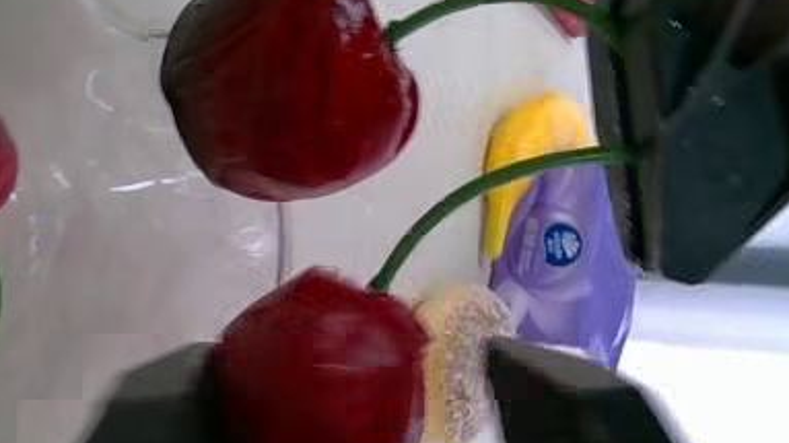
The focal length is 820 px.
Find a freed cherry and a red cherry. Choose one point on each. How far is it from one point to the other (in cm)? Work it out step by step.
Freed cherry: at (318, 367), depth ≈ 8.4 cm
Red cherry: at (291, 95), depth ≈ 8.9 cm
Gap across the image ≈ 2.9 cm
Depth gap = 8.9 - 8.4 = 0.5 cm
Straight-line distance = √(gap across the image² + depth gap²) = √(2.9² + 0.5²) = 2.9 cm
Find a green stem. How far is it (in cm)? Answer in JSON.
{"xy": [598, 17], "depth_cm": 8.7}
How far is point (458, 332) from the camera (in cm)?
37.6
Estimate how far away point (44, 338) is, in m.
0.195
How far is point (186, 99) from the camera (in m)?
0.096
